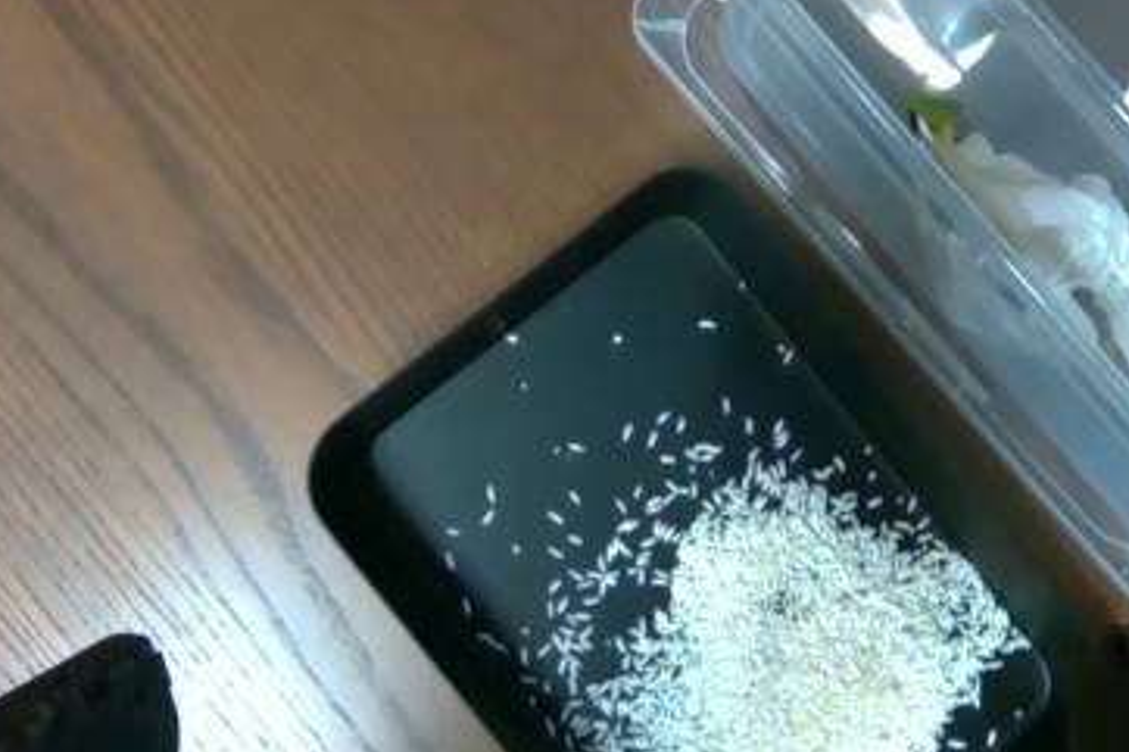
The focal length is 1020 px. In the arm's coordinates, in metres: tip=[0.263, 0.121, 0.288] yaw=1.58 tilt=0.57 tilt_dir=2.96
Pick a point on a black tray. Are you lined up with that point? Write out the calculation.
Black tray: at (653, 322)
Going straight down, the gripper lands at: (518, 496)
Offset right in the image ≈ 0.052 m
Offset up in the image ≈ 0.068 m
Image right, in the arm's axes = (cos(yaw), sin(yaw)) = (cos(1.58), sin(1.58)) = (-0.009, 1.000)
Image up, in the arm's axes = (-sin(yaw), cos(yaw)) = (-1.000, -0.009)
Move = offset right · image right + offset up · image up = 0.052 · (-0.009, 1.000) + 0.068 · (-1.000, -0.009) = (-0.068, 0.051) m
Target = tip + move = (0.263, 0.121) + (-0.068, 0.051) = (0.195, 0.172) m
Length of the move = √((-0.068)² + 0.051²) = 0.085 m
Lined up (within 0.02 m)? 0.085 ≥ 0.02, so no
